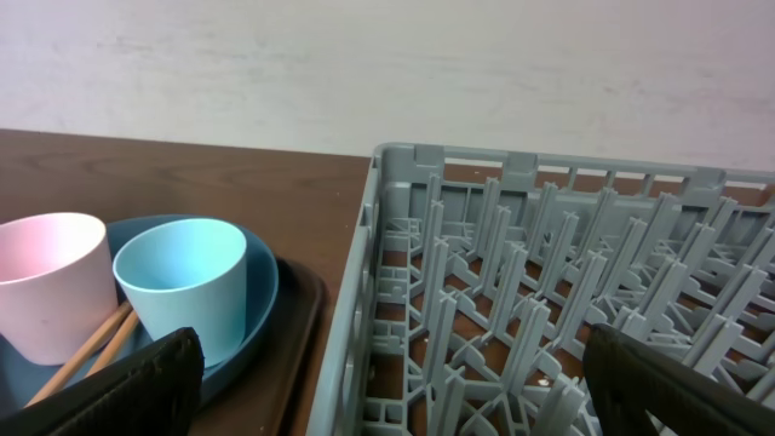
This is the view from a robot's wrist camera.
Compared with the brown tray at (x=246, y=412), which side is the pink cup at (x=57, y=285) on in the image, left or right?
Answer:
left
In this photo, is the gripper on the left or the right side of the light blue cup at (x=178, y=265)?
Answer:
right
Toward the pink cup at (x=57, y=285), does the brown tray at (x=246, y=412) need to move up or down in the image?
Answer:
up
